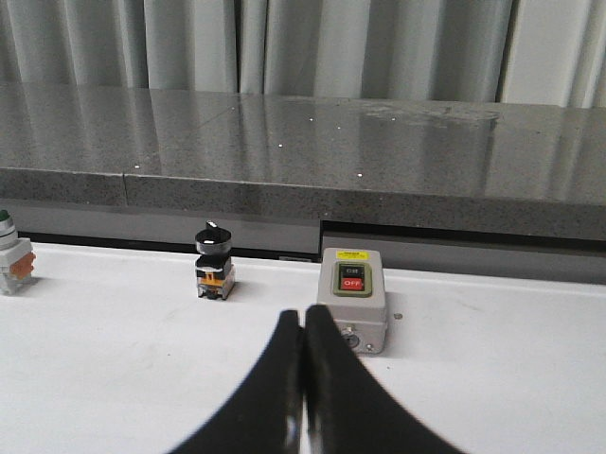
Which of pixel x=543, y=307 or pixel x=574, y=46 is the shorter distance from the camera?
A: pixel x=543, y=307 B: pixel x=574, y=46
A
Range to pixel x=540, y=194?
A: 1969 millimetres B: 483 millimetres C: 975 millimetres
B
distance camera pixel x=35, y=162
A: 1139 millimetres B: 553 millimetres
B
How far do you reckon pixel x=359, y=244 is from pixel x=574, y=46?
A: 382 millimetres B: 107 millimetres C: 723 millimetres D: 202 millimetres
C
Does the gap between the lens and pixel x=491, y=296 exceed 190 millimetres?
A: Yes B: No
A
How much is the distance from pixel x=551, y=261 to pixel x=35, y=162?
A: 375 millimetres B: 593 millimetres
B
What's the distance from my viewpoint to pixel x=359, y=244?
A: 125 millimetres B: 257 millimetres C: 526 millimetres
C
